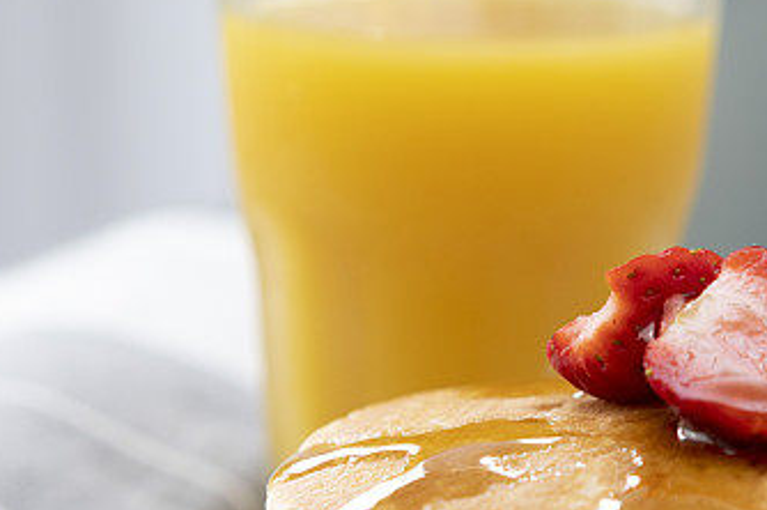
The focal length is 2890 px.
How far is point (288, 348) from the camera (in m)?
0.504
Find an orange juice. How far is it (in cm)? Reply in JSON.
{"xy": [451, 171], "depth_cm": 47.0}
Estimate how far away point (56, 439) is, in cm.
48.8
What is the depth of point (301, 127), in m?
0.477
